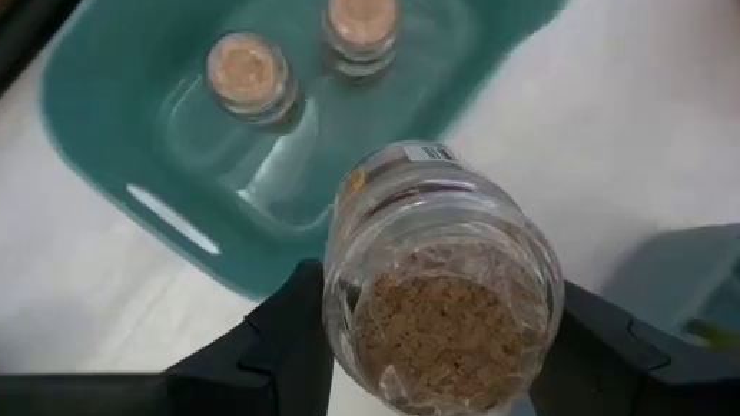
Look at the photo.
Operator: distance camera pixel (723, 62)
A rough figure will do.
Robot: roughly 28 centimetres
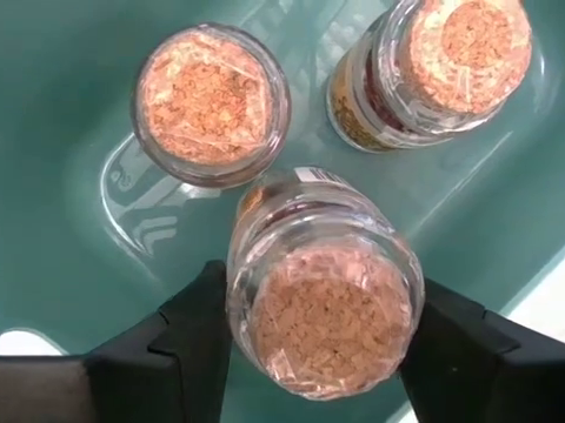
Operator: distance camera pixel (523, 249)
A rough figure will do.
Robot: roughly 12 centimetres
